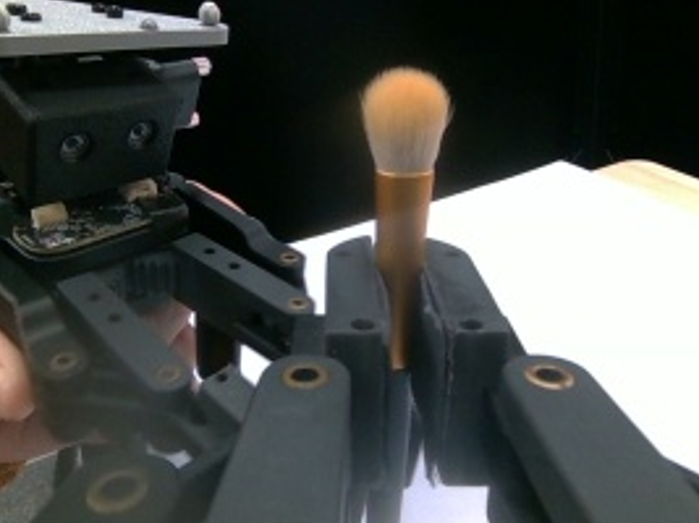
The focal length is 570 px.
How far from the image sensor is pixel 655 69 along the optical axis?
1.254m

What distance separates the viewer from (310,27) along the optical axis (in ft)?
3.609

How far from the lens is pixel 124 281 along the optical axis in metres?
0.168

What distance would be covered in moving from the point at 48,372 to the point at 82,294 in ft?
0.073

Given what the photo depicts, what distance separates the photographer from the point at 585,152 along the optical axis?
4.789 ft

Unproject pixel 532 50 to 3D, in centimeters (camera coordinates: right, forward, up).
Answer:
(42.5, 131.1, 49.0)

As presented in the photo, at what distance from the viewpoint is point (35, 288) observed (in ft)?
0.471

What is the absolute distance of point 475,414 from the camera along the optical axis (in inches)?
3.05

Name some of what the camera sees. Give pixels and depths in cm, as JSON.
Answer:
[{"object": "makeup brush", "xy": [399, 184], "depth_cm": 8.8}]

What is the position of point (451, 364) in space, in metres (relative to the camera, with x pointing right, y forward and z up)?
(0.013, 0.075, -0.013)

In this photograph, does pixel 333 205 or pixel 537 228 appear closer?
pixel 537 228

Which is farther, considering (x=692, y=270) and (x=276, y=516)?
(x=692, y=270)

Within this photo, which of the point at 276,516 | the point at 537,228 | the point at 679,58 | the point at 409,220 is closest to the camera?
the point at 276,516

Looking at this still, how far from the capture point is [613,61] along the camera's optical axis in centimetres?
132.6

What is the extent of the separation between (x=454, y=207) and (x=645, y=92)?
999mm

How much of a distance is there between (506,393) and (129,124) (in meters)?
0.143

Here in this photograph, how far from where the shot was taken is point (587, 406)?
0.207ft

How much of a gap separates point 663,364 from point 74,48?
34.4 cm
